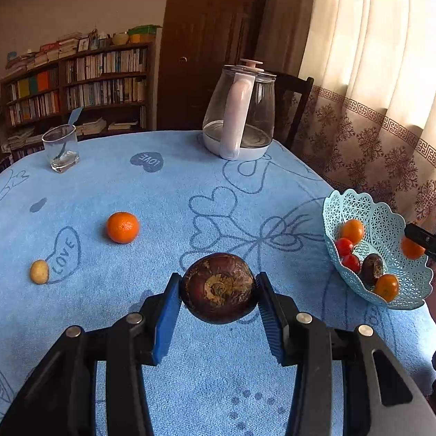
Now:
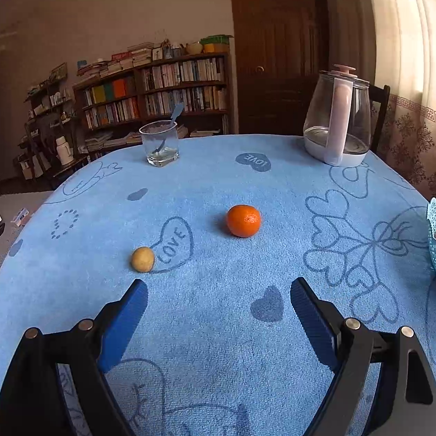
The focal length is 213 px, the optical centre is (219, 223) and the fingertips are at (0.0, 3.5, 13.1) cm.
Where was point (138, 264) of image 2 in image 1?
[35, 277]
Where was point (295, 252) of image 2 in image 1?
[171, 255]
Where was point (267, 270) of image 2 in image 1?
[143, 275]
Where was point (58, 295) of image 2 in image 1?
out of view
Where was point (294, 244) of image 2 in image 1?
[171, 247]
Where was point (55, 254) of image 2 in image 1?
out of view
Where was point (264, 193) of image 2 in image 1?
[149, 196]
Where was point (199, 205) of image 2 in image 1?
[88, 213]
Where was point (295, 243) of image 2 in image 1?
[173, 246]
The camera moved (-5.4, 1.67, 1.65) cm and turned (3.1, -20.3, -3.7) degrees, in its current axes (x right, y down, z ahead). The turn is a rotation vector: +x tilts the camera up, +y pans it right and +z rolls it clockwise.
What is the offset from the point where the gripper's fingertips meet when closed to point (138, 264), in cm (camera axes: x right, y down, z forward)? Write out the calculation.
In image 1: (35, 277)
Lens distortion: too large to triangulate
Depth by eye ≈ 19.8 cm
Right of the camera ≈ -8.1 cm
Down from the camera ≈ 4.1 cm
From the fingertips = (right, down, depth) - fingertips = (-8.1, 4.1, 19.8) - (0.0, 3.5, 13.1) = (-8.1, 0.6, 6.7) cm
Between the fingers? no
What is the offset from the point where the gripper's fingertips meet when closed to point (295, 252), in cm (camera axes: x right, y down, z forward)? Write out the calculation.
In image 1: (171, 255)
Lens distortion: too large to triangulate
Depth by eye ≈ 21.8 cm
Right of the camera ≈ 8.2 cm
Down from the camera ≈ 3.2 cm
From the fingertips = (right, down, depth) - fingertips = (8.2, 3.2, 21.8) - (0.0, 3.5, 13.1) = (8.2, -0.3, 8.7) cm
Between the fingers? no
